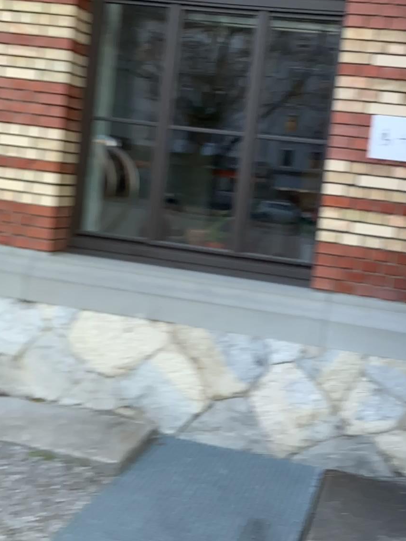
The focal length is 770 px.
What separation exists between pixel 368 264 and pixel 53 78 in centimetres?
231

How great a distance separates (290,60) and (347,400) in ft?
6.97

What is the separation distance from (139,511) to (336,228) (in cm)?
190

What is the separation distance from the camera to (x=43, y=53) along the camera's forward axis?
16.0 ft

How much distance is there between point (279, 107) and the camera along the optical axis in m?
4.79

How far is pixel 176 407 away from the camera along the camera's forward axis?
4.73m

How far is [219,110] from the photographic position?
4.85 m

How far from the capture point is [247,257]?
16.1 feet

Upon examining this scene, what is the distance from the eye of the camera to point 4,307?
16.0 feet

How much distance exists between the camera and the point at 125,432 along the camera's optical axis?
14.7ft

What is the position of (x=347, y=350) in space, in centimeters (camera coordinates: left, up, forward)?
(-83, -46, 441)

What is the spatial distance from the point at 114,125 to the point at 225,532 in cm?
263

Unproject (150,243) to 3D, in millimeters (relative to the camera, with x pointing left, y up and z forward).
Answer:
(338, 180, 4998)

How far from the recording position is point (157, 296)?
4709mm

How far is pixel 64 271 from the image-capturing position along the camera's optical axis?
4860 millimetres

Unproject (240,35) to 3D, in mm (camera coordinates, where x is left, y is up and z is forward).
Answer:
(-233, 1491, 4758)
